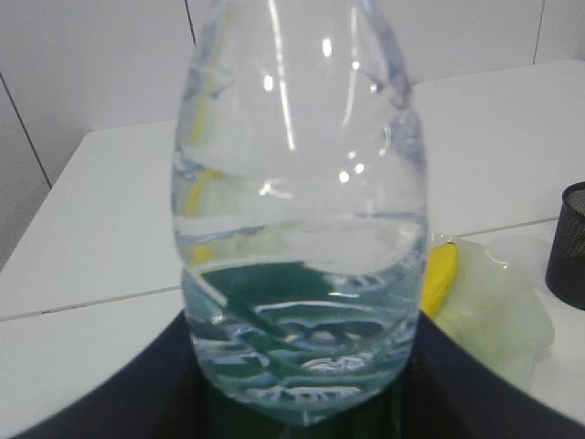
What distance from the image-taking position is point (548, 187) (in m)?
0.63

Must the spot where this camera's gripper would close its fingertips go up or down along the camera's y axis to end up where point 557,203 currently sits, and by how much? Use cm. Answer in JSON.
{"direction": "up", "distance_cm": 3.3}

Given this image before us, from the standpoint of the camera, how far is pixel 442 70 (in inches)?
40.51

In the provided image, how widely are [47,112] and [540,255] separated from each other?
92.4 centimetres

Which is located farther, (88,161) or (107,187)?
(88,161)

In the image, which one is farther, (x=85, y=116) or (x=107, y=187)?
(x=85, y=116)

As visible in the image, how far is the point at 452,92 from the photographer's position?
98.0cm

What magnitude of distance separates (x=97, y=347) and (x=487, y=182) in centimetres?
55.2

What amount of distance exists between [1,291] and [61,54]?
0.52 meters

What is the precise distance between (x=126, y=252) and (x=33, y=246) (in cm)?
14.8

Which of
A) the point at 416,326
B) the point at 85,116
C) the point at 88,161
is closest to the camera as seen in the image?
the point at 416,326

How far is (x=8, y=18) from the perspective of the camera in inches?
32.53

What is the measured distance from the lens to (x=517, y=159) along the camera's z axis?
0.70m

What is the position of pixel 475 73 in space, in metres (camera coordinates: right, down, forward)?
(0.422, -0.303, 1.050)

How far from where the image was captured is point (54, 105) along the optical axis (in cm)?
92.8

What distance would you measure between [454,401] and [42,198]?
44.46 inches

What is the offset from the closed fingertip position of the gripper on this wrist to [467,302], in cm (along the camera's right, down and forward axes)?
(17.0, 6.5, 32.8)

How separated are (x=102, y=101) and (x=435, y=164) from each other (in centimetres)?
67.7

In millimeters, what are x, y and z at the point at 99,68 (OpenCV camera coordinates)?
(-386, -271, 902)

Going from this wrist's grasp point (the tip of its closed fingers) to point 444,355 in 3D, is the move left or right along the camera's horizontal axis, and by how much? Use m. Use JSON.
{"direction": "right", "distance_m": 0.026}

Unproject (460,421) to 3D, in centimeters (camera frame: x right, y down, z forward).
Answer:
(2.4, 3.2, 6.6)

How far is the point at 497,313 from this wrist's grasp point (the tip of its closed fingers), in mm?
361

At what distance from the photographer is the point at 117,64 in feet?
2.96

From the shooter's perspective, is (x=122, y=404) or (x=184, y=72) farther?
(x=184, y=72)

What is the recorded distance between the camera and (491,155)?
727 mm

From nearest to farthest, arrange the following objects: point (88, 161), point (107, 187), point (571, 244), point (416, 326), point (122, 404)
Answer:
point (122, 404) → point (416, 326) → point (571, 244) → point (107, 187) → point (88, 161)

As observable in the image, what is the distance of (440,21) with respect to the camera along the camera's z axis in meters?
0.96
